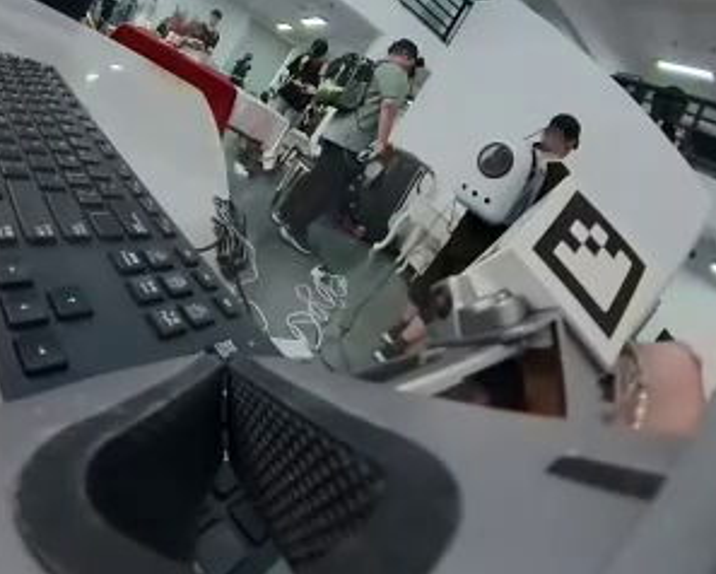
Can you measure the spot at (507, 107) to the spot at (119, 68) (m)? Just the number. 4.33
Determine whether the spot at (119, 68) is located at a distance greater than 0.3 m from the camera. yes
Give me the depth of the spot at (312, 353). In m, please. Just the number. 1.86
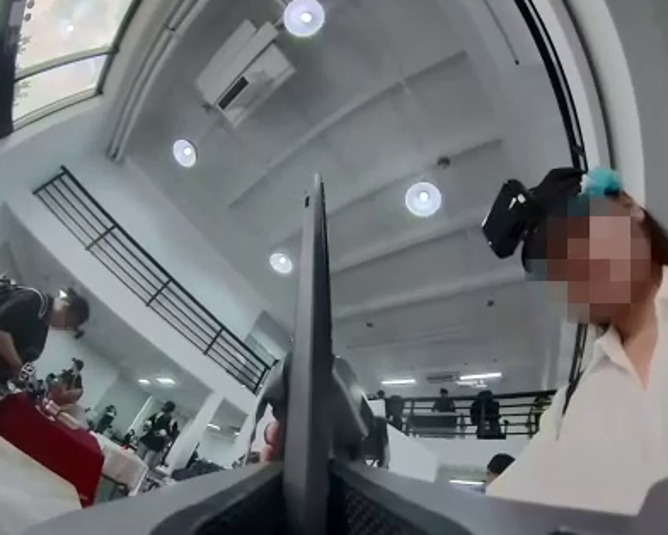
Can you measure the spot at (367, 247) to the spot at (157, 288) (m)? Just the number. 4.89
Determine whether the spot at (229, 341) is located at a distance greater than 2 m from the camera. yes
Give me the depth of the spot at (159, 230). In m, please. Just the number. 5.23
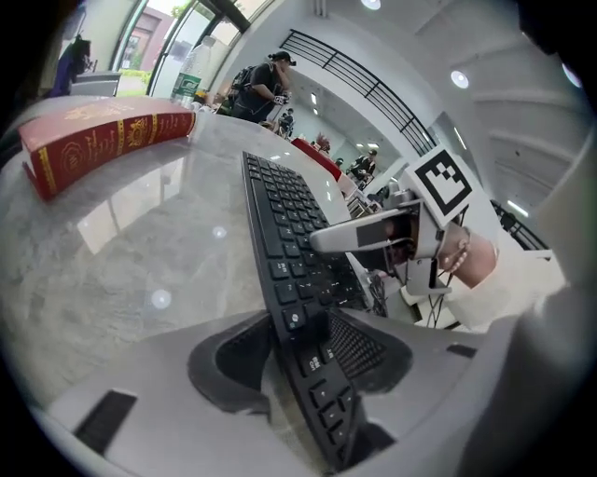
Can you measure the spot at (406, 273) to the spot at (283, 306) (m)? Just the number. 0.15
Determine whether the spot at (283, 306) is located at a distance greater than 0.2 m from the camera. no
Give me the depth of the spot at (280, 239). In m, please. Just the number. 0.12
